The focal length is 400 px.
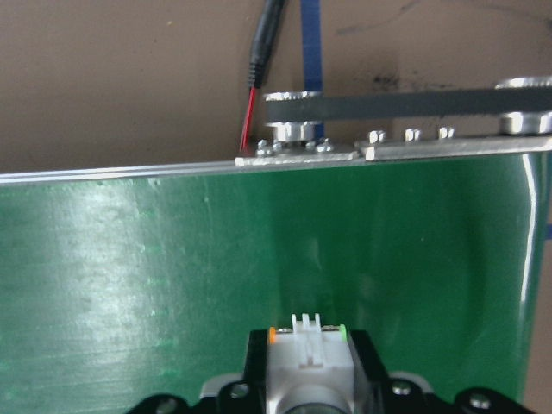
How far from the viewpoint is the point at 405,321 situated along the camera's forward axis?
174mm

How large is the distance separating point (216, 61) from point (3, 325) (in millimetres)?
160

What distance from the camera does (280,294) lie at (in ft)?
0.56

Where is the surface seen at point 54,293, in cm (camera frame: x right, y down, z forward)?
(-9.6, 3.7, 16.9)

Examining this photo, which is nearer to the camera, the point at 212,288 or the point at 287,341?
the point at 287,341

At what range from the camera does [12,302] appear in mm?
170

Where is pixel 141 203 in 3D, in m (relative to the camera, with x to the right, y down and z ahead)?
(-0.055, -0.001, 0.159)

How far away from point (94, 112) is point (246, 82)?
8.5 cm

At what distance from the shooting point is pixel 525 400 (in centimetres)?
26.7

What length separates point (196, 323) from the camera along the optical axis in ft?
0.57

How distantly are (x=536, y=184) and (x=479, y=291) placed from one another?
50 mm

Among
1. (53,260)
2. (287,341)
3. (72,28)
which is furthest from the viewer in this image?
(72,28)

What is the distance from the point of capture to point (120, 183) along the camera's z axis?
15.7cm

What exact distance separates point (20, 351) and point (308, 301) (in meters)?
0.13

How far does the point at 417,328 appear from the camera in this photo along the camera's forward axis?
6.88 inches

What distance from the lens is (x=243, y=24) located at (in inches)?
8.19

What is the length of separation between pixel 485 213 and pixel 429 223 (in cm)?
2.3

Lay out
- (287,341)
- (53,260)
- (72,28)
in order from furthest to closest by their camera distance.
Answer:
(72,28)
(53,260)
(287,341)

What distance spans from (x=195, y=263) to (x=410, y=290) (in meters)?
0.09

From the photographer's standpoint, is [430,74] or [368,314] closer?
[368,314]

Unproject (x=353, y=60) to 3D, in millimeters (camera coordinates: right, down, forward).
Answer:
(39, -78, 213)

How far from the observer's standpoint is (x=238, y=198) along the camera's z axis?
16.0 centimetres

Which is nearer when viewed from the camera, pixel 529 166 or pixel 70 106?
pixel 529 166
